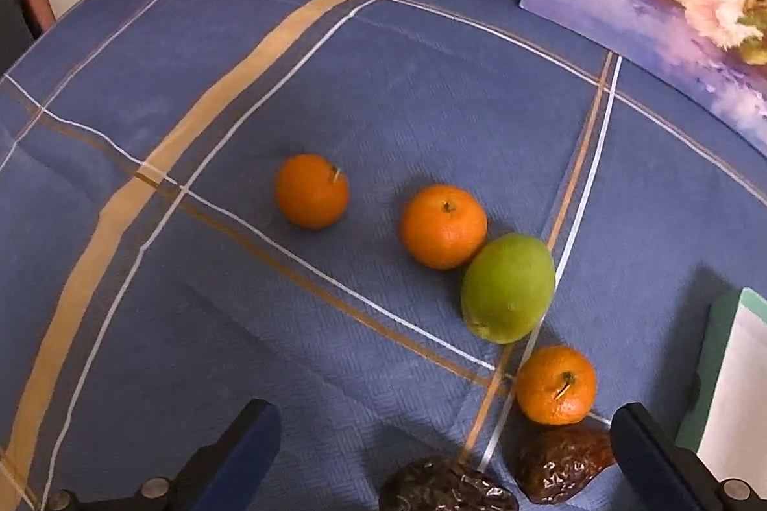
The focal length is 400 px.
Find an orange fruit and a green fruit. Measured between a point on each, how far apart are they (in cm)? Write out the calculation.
Orange fruit: at (444, 223), depth ≈ 16.6 cm
Green fruit: at (509, 284), depth ≈ 15.6 cm
Gap across the image ≈ 3.6 cm
Depth gap = 16.6 - 15.6 = 1.0 cm
Straight-line distance = √(gap across the image² + depth gap²) = √(3.6² + 1.0²) = 3.7 cm
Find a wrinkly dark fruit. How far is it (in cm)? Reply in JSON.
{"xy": [437, 500], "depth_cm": 12.6}
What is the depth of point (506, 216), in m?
0.201
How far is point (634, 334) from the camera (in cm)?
19.1
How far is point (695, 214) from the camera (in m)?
0.224
